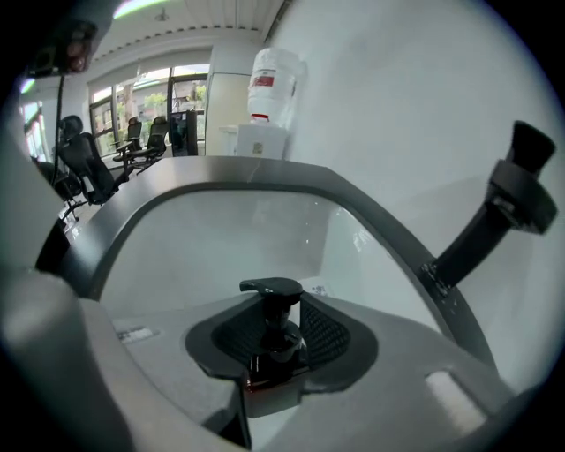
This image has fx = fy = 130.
What depth would a depth sensor at the camera report for the surface at (334, 163) (m)?
Answer:
0.384
What depth would a depth sensor at the camera report for the surface at (209, 147) (m)?
Answer:
2.237
What depth would a depth sensor at the camera report for the surface at (326, 205) (m)?
Answer:
0.234
What depth would a depth sensor at the camera report for the surface at (253, 122) (m)?
Answer:
0.619
